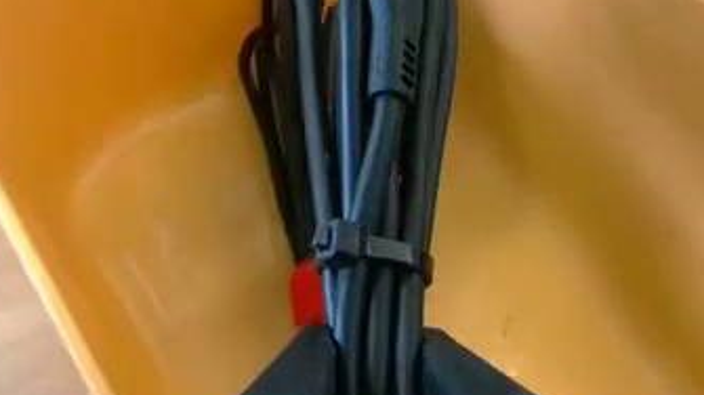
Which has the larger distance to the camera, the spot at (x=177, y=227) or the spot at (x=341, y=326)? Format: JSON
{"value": "spot at (x=177, y=227)"}
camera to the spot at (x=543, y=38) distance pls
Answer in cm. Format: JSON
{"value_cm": 18.2}
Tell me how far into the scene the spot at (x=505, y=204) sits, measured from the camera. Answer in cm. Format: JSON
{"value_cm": 20.2}
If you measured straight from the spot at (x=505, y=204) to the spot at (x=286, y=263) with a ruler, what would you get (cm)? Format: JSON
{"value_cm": 6.7}
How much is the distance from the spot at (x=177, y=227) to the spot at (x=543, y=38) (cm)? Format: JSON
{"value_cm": 10.9}
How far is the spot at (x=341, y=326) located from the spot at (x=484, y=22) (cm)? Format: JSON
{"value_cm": 12.7}
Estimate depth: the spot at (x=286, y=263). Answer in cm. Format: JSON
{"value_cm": 18.2}
